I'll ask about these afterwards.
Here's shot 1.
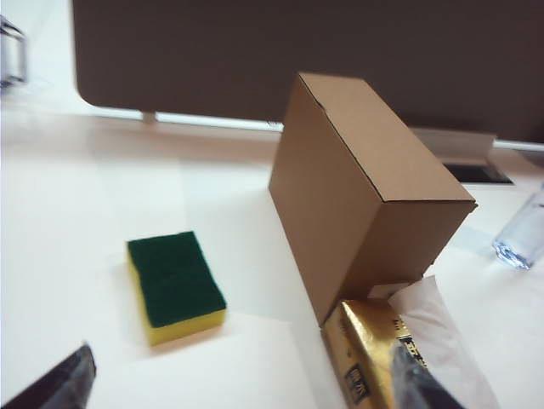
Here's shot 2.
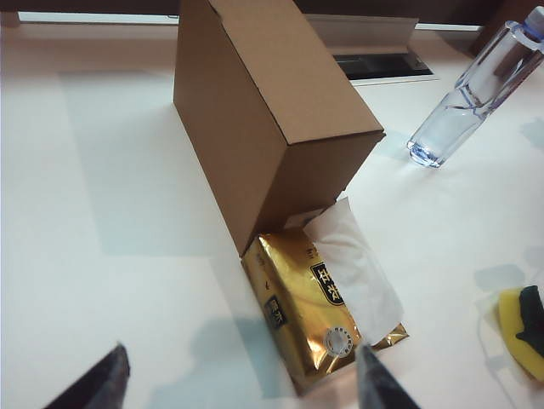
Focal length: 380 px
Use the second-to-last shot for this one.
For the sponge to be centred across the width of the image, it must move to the right.
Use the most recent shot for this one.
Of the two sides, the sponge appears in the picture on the right.
